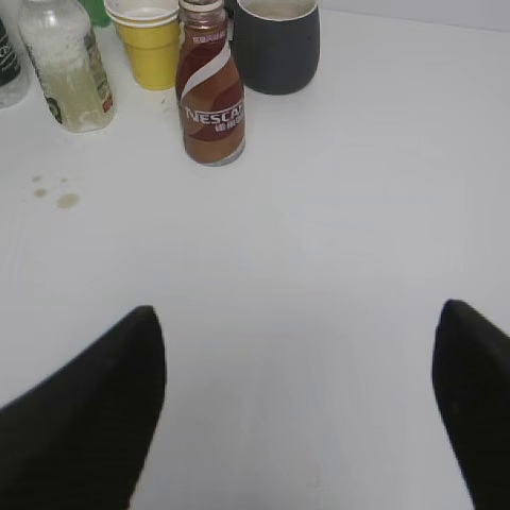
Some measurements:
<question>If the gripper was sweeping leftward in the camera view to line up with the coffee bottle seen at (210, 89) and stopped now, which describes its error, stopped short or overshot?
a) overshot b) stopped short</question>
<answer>b) stopped short</answer>
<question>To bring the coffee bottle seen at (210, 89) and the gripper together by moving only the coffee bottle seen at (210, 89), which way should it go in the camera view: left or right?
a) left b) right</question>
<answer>b) right</answer>
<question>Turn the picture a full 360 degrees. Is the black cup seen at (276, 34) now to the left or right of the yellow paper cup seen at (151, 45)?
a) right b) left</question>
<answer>a) right</answer>
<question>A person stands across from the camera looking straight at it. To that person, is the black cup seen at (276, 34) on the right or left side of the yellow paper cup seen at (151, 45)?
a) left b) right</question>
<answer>a) left</answer>
